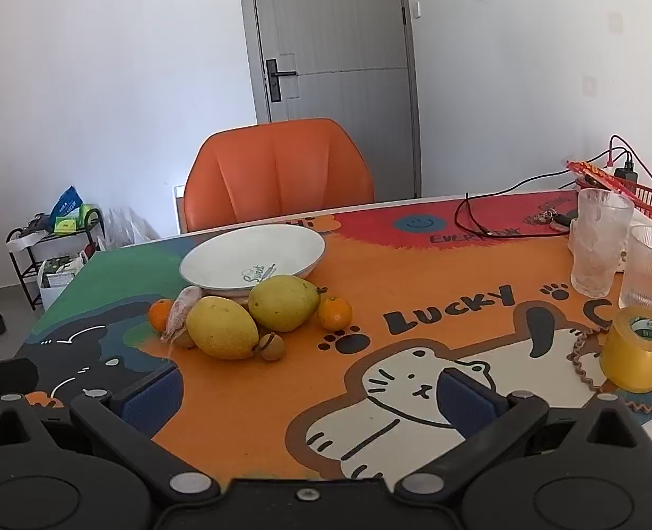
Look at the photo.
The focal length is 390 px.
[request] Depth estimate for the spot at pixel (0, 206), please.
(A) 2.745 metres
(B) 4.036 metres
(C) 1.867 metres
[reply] C
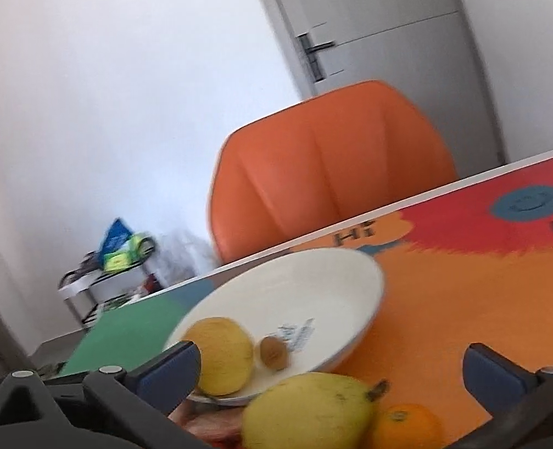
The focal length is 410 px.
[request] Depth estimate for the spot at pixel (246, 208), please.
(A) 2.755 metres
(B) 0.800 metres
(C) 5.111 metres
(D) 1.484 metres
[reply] B
